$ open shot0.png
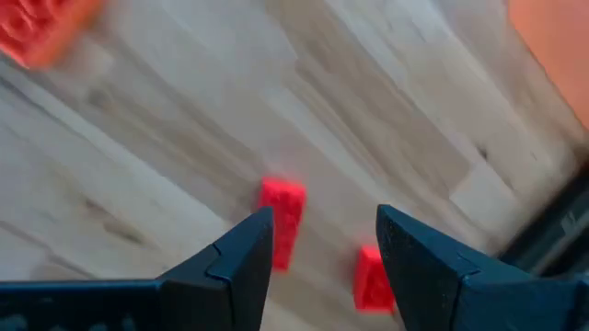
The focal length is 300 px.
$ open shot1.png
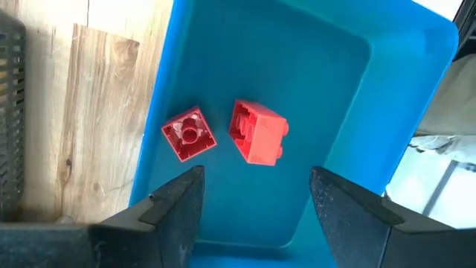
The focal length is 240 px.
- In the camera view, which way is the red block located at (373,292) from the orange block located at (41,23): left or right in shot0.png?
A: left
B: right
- B
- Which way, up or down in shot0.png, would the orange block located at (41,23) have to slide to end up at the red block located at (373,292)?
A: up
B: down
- B
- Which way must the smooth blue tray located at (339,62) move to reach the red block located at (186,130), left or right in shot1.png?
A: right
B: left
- B
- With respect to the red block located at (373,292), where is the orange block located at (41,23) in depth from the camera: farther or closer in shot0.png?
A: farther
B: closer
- B
